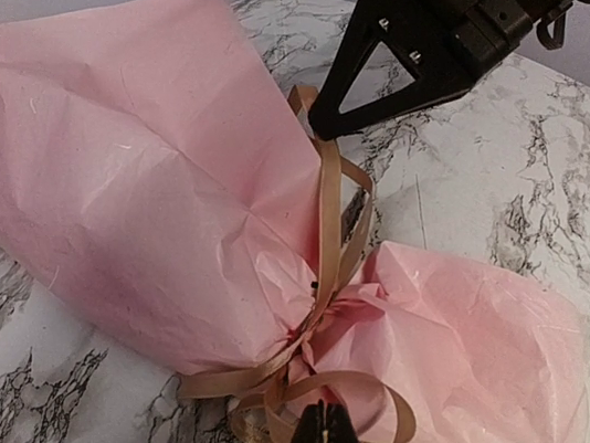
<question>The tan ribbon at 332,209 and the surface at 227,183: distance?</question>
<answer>56mm</answer>
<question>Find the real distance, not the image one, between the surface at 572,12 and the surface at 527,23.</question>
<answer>471mm</answer>
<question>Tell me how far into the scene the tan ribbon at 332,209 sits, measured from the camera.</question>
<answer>181mm</answer>
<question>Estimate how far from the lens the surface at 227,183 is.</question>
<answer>191mm</answer>
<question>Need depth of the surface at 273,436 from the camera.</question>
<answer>141mm</answer>
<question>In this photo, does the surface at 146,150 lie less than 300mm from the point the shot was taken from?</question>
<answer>Yes</answer>
